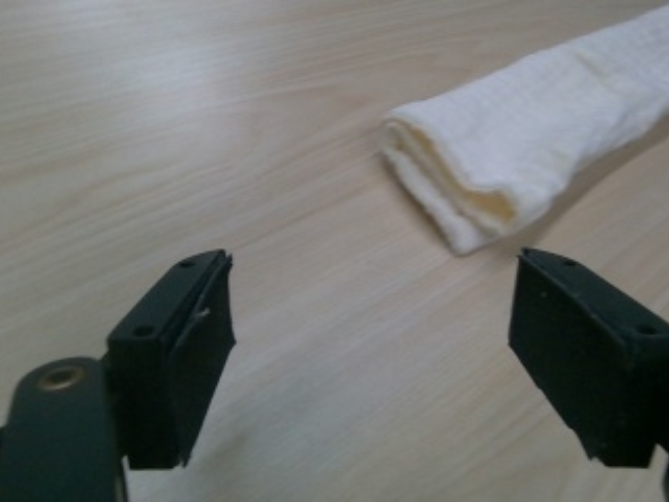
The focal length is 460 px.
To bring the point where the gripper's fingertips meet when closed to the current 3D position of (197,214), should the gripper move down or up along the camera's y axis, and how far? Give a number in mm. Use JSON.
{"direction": "up", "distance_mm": 22}

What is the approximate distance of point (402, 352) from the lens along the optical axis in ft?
0.522

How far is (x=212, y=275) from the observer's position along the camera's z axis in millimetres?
90

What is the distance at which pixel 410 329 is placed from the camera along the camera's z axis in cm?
16.5

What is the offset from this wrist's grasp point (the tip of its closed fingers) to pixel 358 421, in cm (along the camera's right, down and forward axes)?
(0.0, 4.6, 2.9)

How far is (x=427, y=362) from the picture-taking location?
0.519 feet

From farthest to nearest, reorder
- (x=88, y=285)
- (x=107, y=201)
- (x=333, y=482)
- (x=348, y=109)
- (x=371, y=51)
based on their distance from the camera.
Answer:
(x=371, y=51), (x=348, y=109), (x=107, y=201), (x=88, y=285), (x=333, y=482)

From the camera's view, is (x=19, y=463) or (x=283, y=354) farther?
(x=283, y=354)

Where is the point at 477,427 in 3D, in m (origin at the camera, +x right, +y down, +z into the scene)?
(0.047, 0.058, 0.148)

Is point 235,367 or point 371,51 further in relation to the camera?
point 371,51

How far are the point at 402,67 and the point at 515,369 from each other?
7.00 inches

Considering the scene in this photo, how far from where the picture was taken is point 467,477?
0.139 m

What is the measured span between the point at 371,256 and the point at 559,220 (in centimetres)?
9.4

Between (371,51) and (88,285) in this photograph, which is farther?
(371,51)

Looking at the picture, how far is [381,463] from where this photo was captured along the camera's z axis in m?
0.137

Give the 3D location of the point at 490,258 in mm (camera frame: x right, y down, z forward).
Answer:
(65, 3, 189)

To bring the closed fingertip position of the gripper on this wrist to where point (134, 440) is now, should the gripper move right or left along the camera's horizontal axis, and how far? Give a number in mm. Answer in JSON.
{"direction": "left", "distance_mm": 39}

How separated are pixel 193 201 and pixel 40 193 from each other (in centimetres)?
5.7

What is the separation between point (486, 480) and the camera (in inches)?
5.48

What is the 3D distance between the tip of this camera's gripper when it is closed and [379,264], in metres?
0.066

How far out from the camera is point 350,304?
167mm

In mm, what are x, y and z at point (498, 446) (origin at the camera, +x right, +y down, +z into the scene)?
(53, 63, 145)

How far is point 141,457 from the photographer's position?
70 millimetres

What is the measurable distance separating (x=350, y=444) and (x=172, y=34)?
0.225 metres

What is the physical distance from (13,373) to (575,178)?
9.71 inches

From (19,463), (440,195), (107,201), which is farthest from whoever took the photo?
(440,195)

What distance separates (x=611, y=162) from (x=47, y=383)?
10.41 inches
